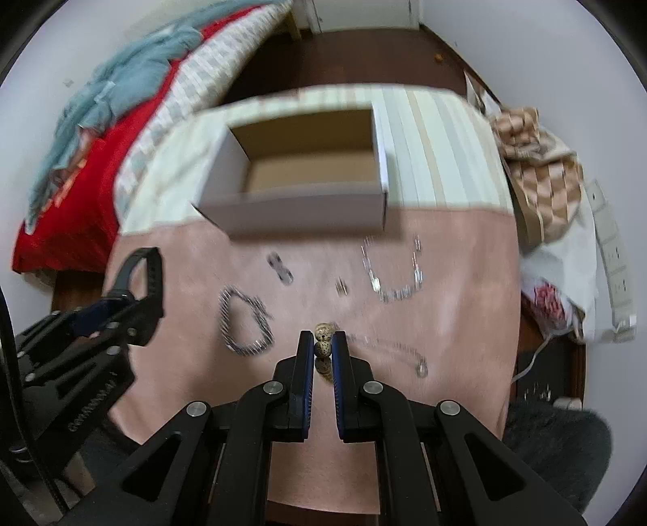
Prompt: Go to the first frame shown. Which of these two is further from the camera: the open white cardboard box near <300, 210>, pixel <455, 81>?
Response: Pixel <455, 81>

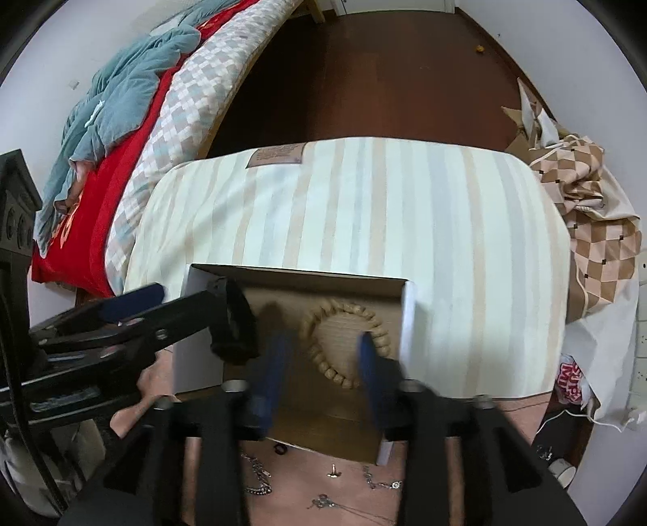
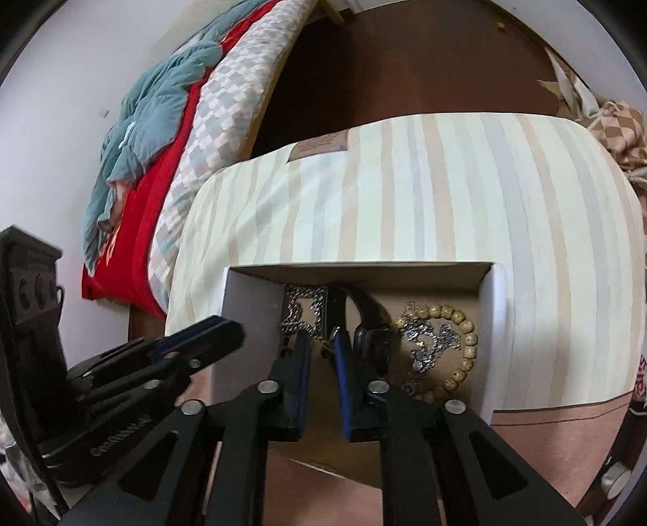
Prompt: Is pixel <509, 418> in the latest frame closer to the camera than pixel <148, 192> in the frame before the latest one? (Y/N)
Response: Y

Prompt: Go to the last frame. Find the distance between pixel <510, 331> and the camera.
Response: 13.2 cm

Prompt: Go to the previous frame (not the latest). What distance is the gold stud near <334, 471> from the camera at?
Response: 17.6 cm

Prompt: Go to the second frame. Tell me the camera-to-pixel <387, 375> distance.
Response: 8.7 cm

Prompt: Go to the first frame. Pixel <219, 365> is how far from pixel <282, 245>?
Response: 14.5 cm

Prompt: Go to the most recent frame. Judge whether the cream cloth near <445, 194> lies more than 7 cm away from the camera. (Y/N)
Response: Y

